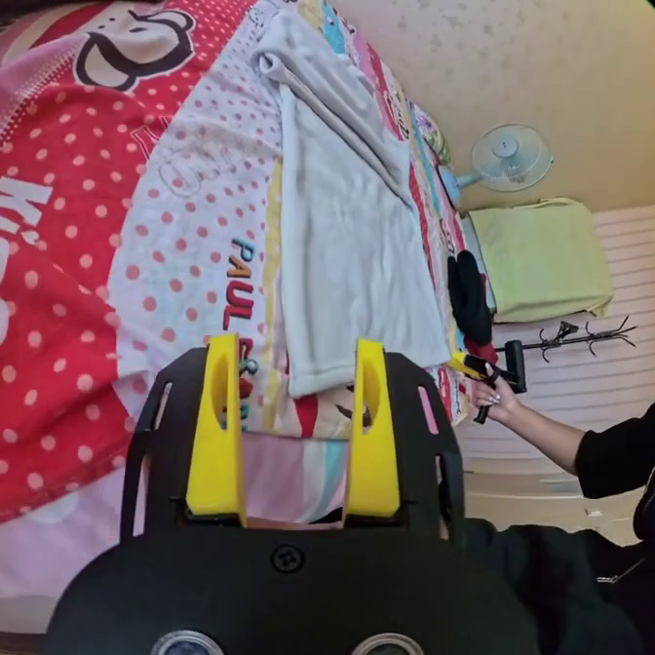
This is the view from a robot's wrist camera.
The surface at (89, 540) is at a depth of 0.09 meters.
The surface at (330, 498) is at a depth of 0.25 meters.
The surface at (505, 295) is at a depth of 2.20 meters.
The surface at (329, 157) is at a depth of 0.37 meters.
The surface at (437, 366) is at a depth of 0.59 meters.
